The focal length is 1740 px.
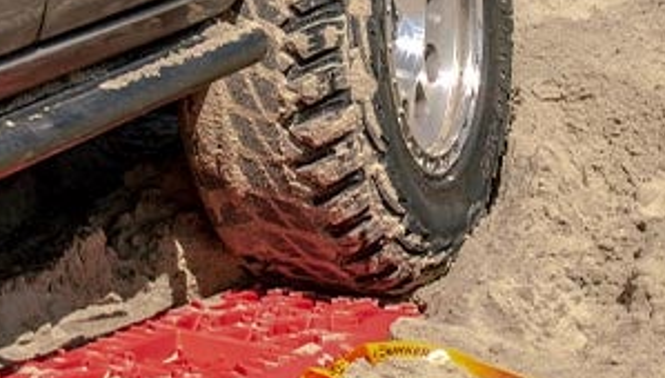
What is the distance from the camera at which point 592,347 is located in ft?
11.7

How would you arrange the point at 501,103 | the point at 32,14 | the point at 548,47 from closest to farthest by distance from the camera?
the point at 32,14 < the point at 501,103 < the point at 548,47

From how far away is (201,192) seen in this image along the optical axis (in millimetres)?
3602

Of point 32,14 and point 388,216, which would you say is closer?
point 32,14

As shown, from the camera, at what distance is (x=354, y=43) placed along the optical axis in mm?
3460

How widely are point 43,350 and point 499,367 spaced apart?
875 mm

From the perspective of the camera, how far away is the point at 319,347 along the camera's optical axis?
330 centimetres

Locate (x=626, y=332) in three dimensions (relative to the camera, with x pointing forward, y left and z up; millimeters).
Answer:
(3596, -606, -296)

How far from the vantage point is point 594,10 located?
5.55 meters

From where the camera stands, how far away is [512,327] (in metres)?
3.67

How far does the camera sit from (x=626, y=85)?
472 cm

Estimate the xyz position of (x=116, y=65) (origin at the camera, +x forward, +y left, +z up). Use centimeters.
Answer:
(311, 39, 22)

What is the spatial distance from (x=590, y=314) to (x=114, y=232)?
105 cm

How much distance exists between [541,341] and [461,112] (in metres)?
0.73

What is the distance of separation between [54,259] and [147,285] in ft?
0.70

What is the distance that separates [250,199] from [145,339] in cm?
40

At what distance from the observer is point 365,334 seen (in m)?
3.42

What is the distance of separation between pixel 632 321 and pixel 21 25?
1511 mm

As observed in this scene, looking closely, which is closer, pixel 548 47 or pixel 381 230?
pixel 381 230

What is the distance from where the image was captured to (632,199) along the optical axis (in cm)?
426

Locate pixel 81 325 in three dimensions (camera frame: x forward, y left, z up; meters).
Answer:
(3.54, 0.51, -0.28)

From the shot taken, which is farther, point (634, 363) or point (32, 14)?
point (634, 363)

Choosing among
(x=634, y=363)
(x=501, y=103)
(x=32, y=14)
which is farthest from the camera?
(x=501, y=103)
